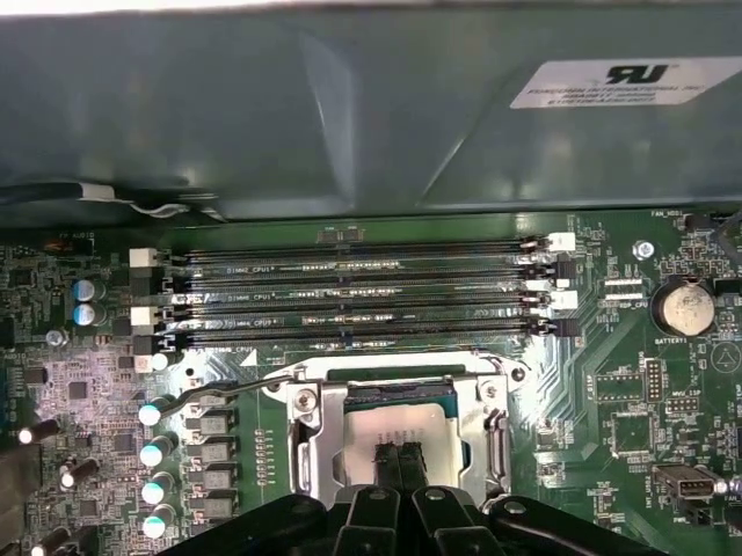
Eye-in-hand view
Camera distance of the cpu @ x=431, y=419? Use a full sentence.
The distance from the camera to the cpu @ x=431, y=419 is 16.9 centimeters.
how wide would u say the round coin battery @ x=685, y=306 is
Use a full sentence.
The true width of the round coin battery @ x=685, y=306 is 2.3 centimeters.
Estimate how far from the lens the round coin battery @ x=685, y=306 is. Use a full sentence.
From the lens, the round coin battery @ x=685, y=306 is about 17.4 centimeters away.
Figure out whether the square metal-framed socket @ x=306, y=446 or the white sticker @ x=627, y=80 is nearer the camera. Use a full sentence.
When the white sticker @ x=627, y=80 and the square metal-framed socket @ x=306, y=446 are compared by distance to the camera, the closer is the white sticker.
